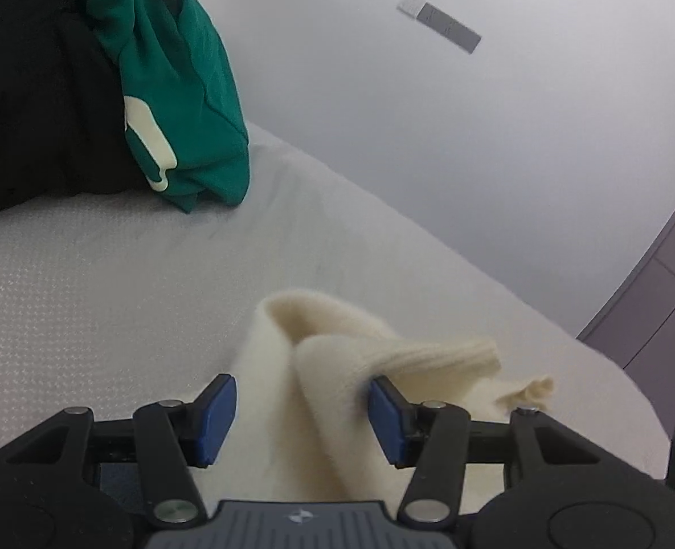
Query: Depth ordering question: pixel x=299, y=25 in front of pixel x=614, y=306 relative to the camera?
Result: Yes.
Query: From the camera's point of view, is pixel x=540, y=164 or pixel x=529, y=428 farther away?
Result: Pixel x=540, y=164.
Query: What distance is pixel x=149, y=193 from the camera at? A rough figure will do.
Result: Approx. 0.4 m.
Query: Camera distance of pixel x=370, y=96? A rough figure will do.
Result: Approx. 1.6 m.
Query: What's the depth of pixel x=424, y=113 in this frame? A rough figure will do.
Result: Approx. 1.6 m.
Query: How far are pixel x=424, y=113 and pixel x=370, y=96 from each other? A rough figure will do.
Result: Approx. 0.2 m.
Query: what's the real distance pixel x=529, y=428 to pixel x=614, y=306
A rough figure will do.
Result: Approx. 2.3 m.
